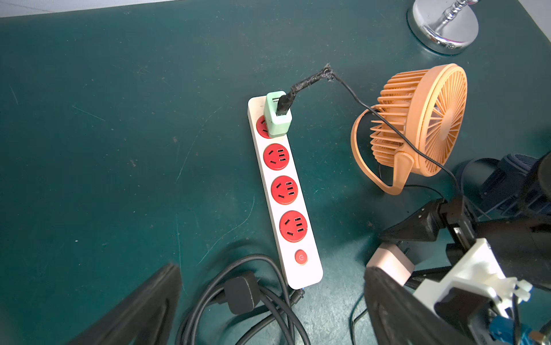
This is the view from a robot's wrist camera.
Turned a quarter turn counterclockwise, would the orange desk fan sit above the green adapter in the picture?
yes
Should a planner that only sees the right half of the picture be able to grasp the orange desk fan?
yes
